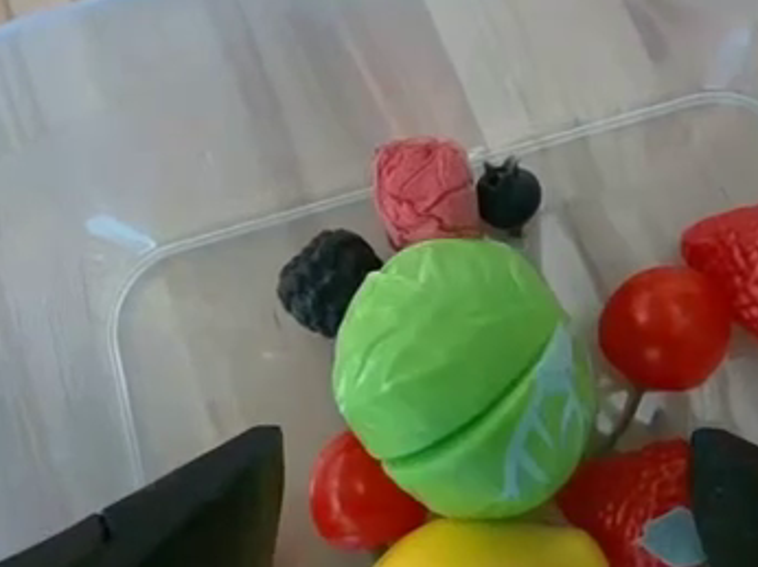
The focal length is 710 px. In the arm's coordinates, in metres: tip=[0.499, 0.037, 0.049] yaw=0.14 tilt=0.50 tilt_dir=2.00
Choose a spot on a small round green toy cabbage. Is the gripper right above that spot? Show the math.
Small round green toy cabbage: at (463, 368)
Where the gripper would land: (505, 464)
Offset right in the image ~ -0.006 m
Offset up in the image ~ 0.016 m
Image right, in the arm's axes = (cos(yaw), sin(yaw)) = (cos(0.14), sin(0.14)) = (0.990, 0.140)
Image up, in the arm's axes = (-sin(yaw), cos(yaw)) = (-0.140, 0.990)
Move = offset right * image right + offset up * image up = -0.006 * (0.990, 0.140) + 0.016 * (-0.140, 0.990) = (-0.008, 0.015) m
New position = tip + move = (0.499, 0.037) + (-0.008, 0.015) = (0.491, 0.052) m
Length of the move = sqrt((-0.008)**2 + 0.015**2) = 0.017 m
Lined up (within 0.02 m)? 0.017 < 0.02, so yes
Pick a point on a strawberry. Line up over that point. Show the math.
Strawberry: at (623, 500)
Where the gripper would land: (505, 464)
Offset right in the image ~ 0.020 m
Offset up in the image ~ -0.007 m
Image right, in the arm's axes = (cos(yaw), sin(yaw)) = (cos(0.14), sin(0.14)) = (0.990, 0.140)
Image up, in the arm's axes = (-sin(yaw), cos(yaw)) = (-0.140, 0.990)
Move = offset right * image right + offset up * image up = 0.020 * (0.990, 0.140) + (-0.007) * (-0.140, 0.990) = (0.021, -0.004) m
New position = tip + move = (0.499, 0.037) + (0.021, -0.004) = (0.520, 0.033) m
Length of the move = sqrt(0.021**2 + (-0.004)**2) = 0.021 m
Lined up before moving (within 0.02 m)? 0.021 >= 0.02, so no
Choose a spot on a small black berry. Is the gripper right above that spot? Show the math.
Small black berry: at (327, 270)
Where the gripper would land: (505, 464)
Offset right in the image ~ -0.037 m
Offset up in the image ~ 0.039 m
Image right, in the arm's axes = (cos(yaw), sin(yaw)) = (cos(0.14), sin(0.14)) = (0.990, 0.140)
Image up, in the arm's axes = (-sin(yaw), cos(yaw)) = (-0.140, 0.990)
Move = offset right * image right + offset up * image up = -0.037 * (0.990, 0.140) + 0.039 * (-0.140, 0.990) = (-0.042, 0.033) m
New position = tip + move = (0.499, 0.037) + (-0.042, 0.033) = (0.457, 0.070) m
Length of the move = sqrt((-0.042)**2 + 0.033**2) = 0.053 m
Lined up (within 0.02 m)? 0.053 >= 0.02, so no
